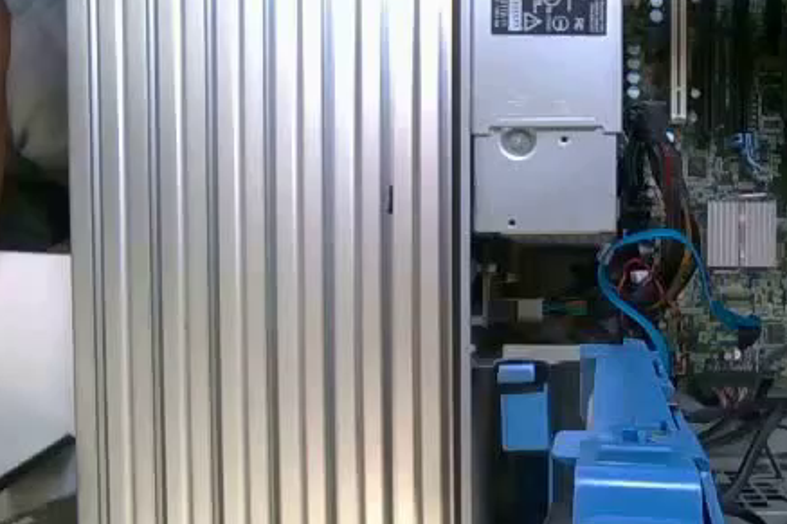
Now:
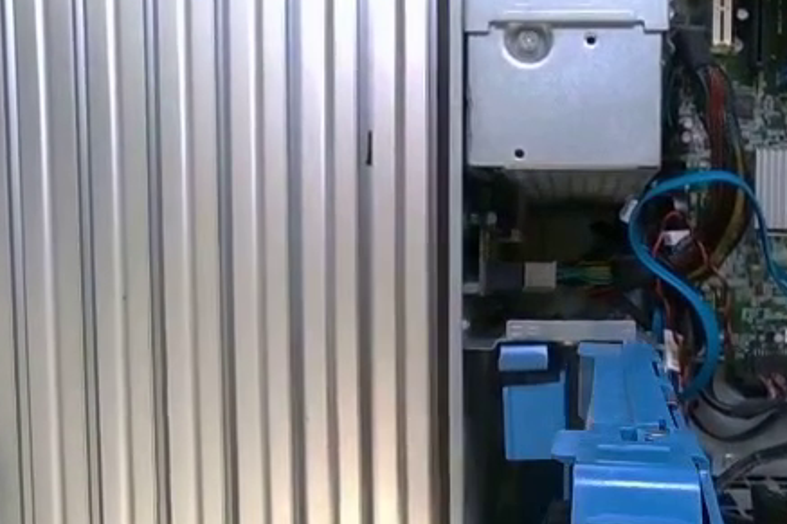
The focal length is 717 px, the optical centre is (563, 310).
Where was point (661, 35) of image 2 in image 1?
[616, 134]
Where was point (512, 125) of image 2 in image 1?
[507, 202]
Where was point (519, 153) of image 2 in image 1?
[512, 223]
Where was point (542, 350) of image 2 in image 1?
[530, 367]
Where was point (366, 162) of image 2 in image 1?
[388, 210]
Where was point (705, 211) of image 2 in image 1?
[661, 256]
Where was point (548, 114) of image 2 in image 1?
[533, 193]
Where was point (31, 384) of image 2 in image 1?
[108, 396]
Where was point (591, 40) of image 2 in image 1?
[565, 139]
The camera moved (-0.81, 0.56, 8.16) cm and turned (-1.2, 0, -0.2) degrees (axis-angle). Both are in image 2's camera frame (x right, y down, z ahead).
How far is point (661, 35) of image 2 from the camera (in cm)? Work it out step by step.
Same point in image 1: (616, 134)
Lens distortion: small
With the camera's turn undone = (616, 134) rotated by (1.2, 0, 0.2) degrees = (617, 118)
Disparity in y = 118 - 35 = 83 px
Pixels from centre = 118 - 310 = -192 px
Depth = (focal length * move down - pixels from centre * move ahead) / disparity = (717 * 0.56 - (-192) * 8.16) / 83 = (401.52 - (-1566.72)) / 83 = 1968.24 / 83 = 23.7 cm
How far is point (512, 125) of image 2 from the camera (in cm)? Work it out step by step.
Same point in image 1: (507, 202)
Lens distortion: small
With the camera's turn undone = (507, 202) rotated by (1.2, 0, 0.2) degrees = (507, 186)
Disparity in y = 186 - 125 = 61 px
Pixels from centre = 186 - 310 = -124 px
Depth = (focal length * move down - pixels from centre * move ahead) / disparity = (717 * 0.56 - (-124) * 8.16) / 61 = (401.52 - (-1011.84)) / 61 = 1413.36 / 61 = 23.2 cm
